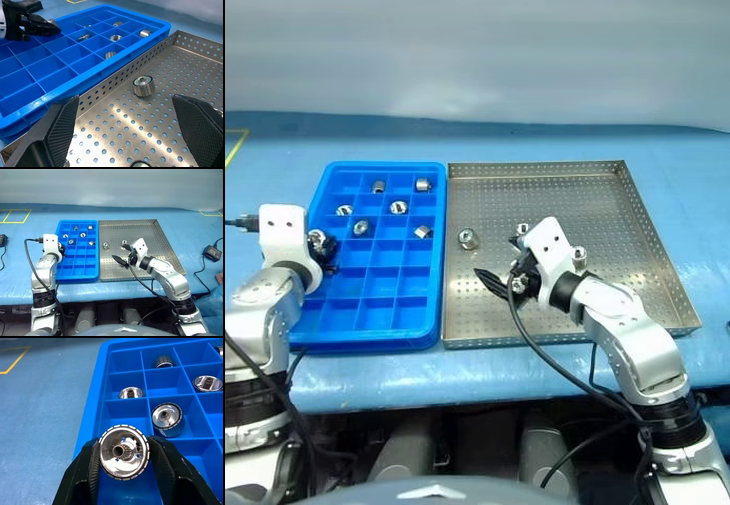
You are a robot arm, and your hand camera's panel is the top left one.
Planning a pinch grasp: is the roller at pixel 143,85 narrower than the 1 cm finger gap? no
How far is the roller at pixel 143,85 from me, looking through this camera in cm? 23.4
